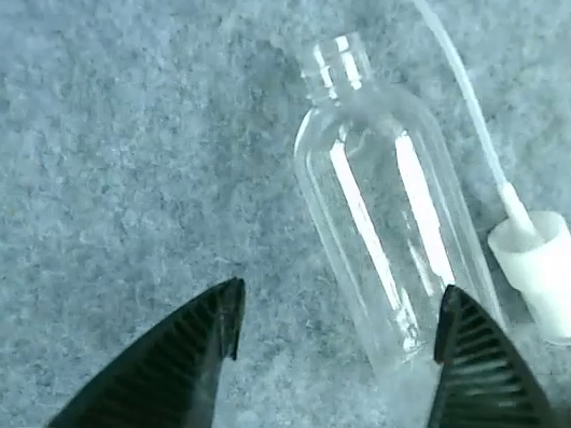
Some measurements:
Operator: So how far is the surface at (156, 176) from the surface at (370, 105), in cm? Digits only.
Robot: 7.1
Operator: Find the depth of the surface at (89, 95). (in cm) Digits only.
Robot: 14.6
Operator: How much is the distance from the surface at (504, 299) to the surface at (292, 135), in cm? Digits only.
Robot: 9.3
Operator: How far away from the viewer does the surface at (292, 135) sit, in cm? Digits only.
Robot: 15.3
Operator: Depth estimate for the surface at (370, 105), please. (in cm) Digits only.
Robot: 15.3
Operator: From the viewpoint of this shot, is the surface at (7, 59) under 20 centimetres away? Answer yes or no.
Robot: yes
